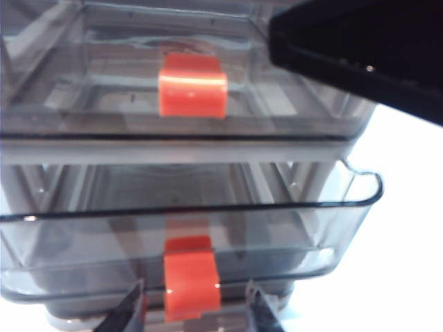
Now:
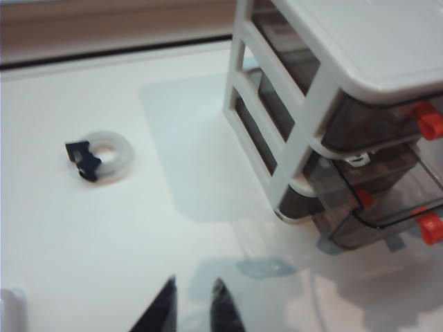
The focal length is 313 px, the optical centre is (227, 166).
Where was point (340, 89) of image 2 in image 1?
out of view
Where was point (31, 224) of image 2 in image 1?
out of view
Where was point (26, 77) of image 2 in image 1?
out of view
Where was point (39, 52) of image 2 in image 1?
out of view
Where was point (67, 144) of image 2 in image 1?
out of view
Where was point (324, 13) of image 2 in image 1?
out of view
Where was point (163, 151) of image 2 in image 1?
out of view
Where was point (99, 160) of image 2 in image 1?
out of view
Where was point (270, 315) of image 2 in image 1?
out of view
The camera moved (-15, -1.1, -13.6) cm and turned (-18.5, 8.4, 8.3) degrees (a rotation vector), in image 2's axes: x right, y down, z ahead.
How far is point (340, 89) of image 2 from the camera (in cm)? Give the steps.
Match in image 1: out of view, so can't triangulate
Depth ≈ 17.2 cm
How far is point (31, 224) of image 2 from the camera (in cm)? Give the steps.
Match in image 1: out of view, so can't triangulate
Depth ≈ 26.3 cm
